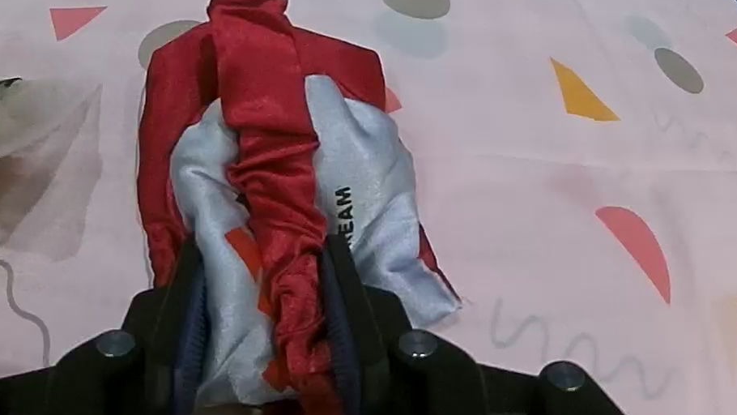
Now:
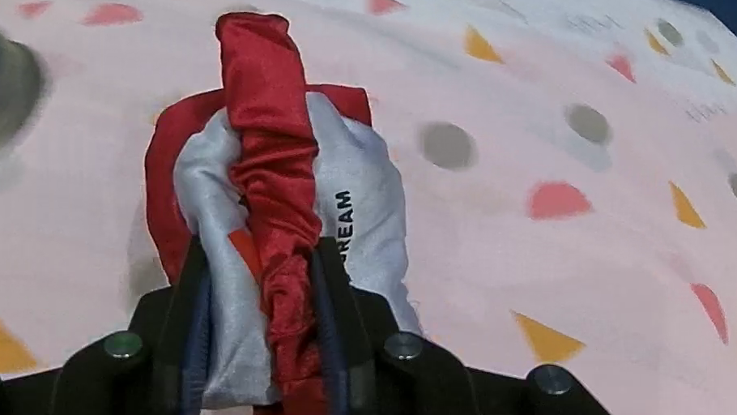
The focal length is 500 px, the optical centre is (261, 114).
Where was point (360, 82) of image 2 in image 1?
out of view
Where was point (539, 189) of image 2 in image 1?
hidden
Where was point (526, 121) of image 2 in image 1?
[314, 3]
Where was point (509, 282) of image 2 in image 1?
hidden
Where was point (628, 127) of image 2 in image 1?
out of view
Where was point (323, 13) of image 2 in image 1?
out of view
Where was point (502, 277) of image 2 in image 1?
hidden
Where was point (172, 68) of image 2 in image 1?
out of view
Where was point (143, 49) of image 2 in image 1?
out of view
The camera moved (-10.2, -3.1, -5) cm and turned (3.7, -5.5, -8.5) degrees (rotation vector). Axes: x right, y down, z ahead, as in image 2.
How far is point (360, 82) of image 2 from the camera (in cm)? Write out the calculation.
Same point in image 1: out of view, so can't triangulate
Estimated depth ≈ 27.2 cm
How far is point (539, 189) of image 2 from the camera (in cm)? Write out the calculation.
Same point in image 1: hidden, so can't triangulate
Estimated depth ≈ 21.9 cm
